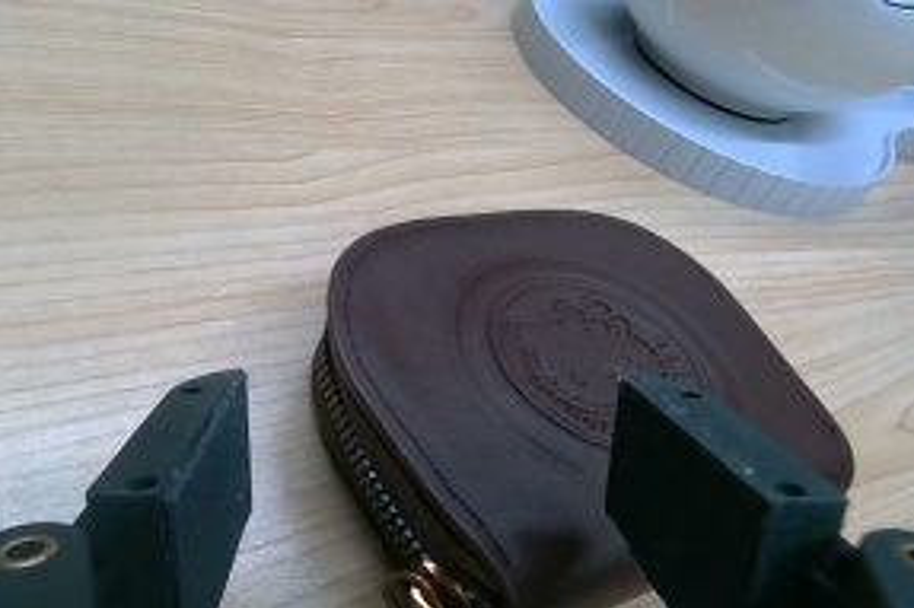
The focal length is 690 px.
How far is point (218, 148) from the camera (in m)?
0.192
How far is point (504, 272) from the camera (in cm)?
14.8
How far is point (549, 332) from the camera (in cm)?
14.0
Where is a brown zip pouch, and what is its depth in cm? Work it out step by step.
Position in the image: (498, 310)
Edge pixels: (388, 230), (625, 546)
Apparent size = sqrt((625 - 388)**2 + (546 - 230)**2) = 395 px
Real size ~ 7.6 cm
Depth = focal length * real size / apparent size = 690 * 7.6 / 395 = 13.3 cm
